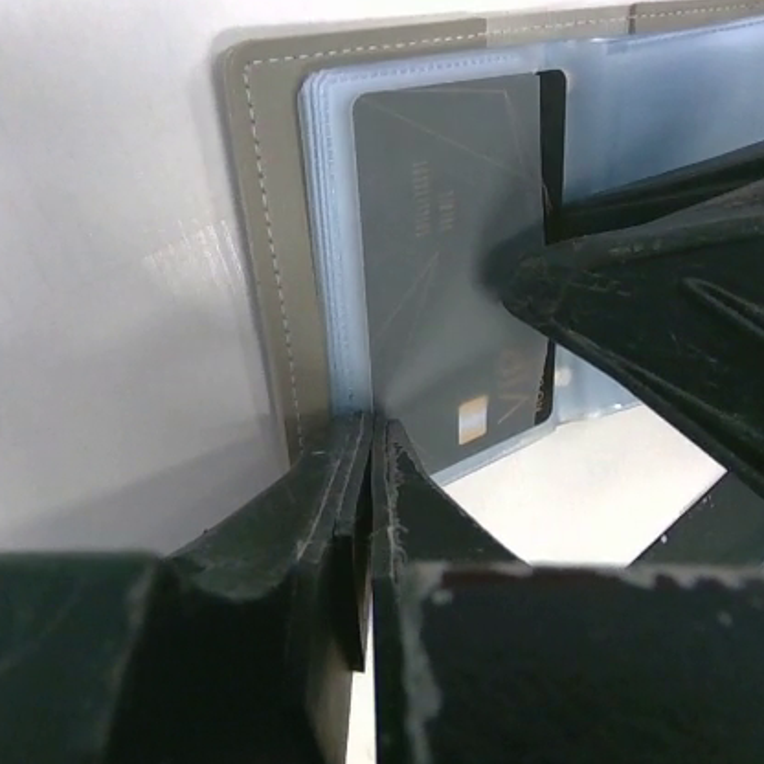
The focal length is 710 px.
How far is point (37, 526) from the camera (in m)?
0.125
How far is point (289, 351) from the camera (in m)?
0.141
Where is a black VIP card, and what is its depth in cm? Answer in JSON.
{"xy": [452, 179], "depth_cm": 14.7}
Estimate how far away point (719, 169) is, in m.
0.149
